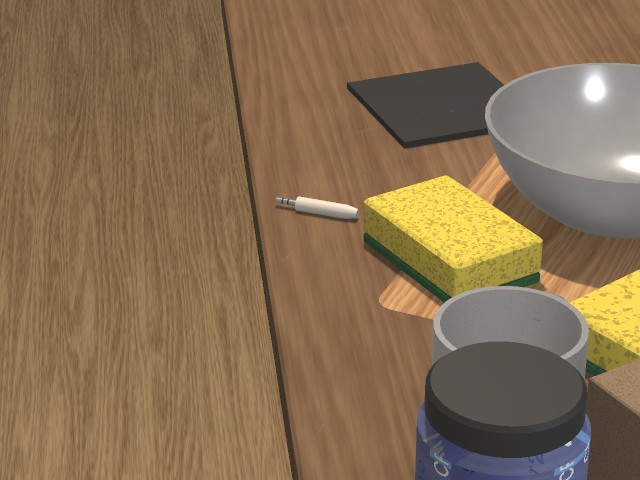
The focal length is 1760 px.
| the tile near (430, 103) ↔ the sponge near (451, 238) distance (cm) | 23.2 |
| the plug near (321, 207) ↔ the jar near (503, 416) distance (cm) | 40.1 |
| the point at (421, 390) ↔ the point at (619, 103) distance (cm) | 30.4 |
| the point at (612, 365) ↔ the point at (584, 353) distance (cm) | 13.1 |
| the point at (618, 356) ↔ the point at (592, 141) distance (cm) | 25.4 |
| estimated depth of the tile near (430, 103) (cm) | 119.7 |
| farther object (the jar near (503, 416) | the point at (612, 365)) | point at (612, 365) |
